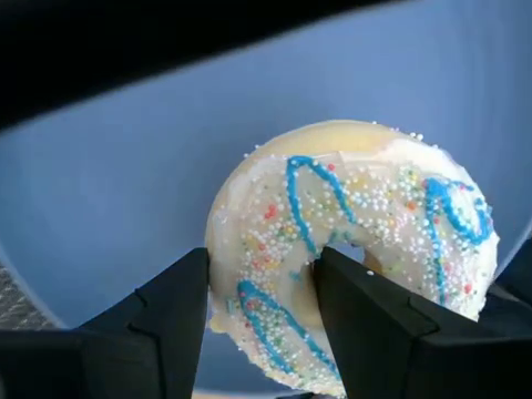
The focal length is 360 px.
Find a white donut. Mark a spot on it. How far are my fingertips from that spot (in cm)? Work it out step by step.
Where the fingertips would meet: pixel (265, 266), depth ≈ 11.0 cm
White donut: pixel (344, 182), depth ≈ 8.8 cm
Ahead = object depth - fingertip depth = 8.8 - 11.0 = -2.2 cm
Right of the fingertips ≈ 1.7 cm
Down from the fingertips ≈ -2.4 cm
Distance = √(ahead² + right² + down²) = √((-2.2)² + 1.7² + (-2.4)²) = 3.7 cm
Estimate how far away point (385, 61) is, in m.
0.131
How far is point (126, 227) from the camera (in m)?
0.141
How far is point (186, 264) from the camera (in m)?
0.092
